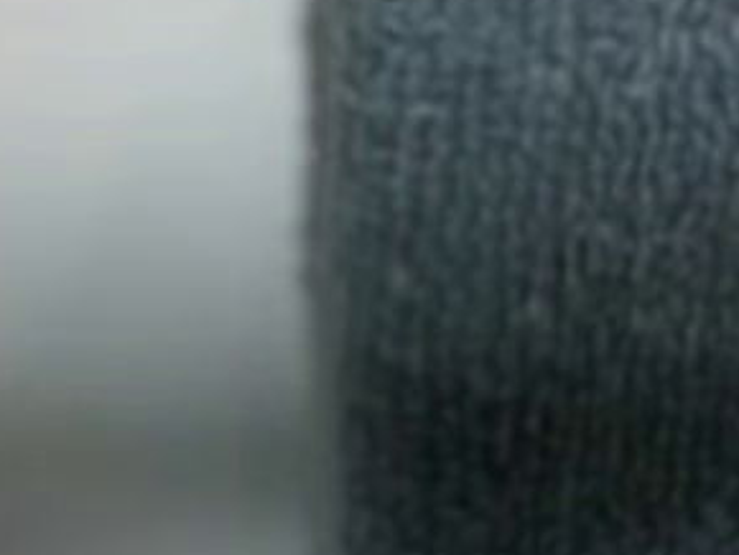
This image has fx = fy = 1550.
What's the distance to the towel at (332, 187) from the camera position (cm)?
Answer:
roughly 10.5 cm
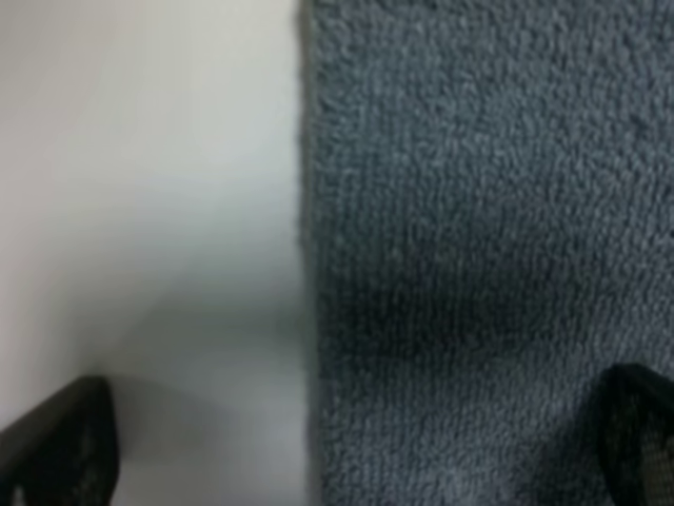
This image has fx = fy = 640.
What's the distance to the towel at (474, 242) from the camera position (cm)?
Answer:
roughly 10.6 cm
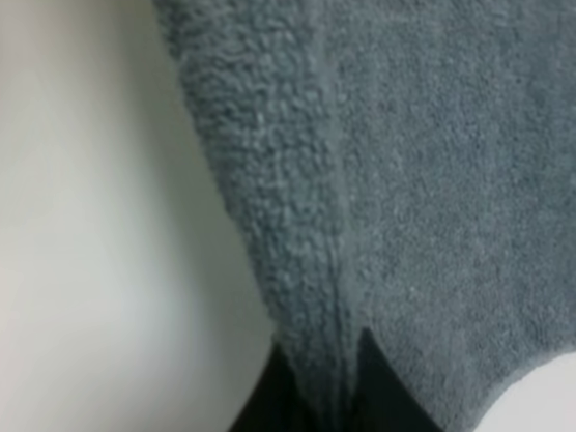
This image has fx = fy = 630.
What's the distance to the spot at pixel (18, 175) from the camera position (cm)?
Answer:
roughly 22.1 cm
